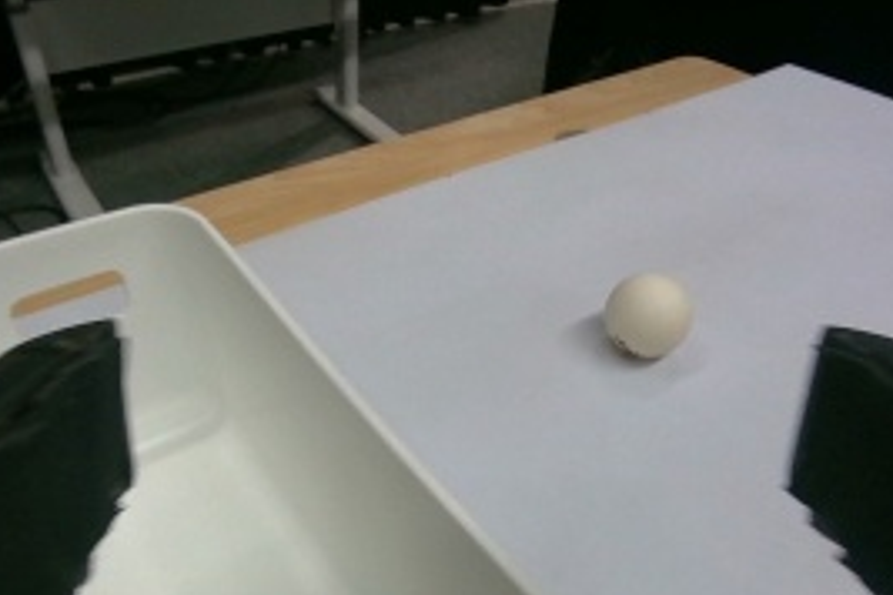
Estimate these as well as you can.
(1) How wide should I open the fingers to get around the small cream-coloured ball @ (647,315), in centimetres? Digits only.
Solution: 3.9
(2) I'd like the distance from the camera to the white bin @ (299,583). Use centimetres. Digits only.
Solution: 25.3
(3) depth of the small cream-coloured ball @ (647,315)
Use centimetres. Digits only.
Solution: 32.9
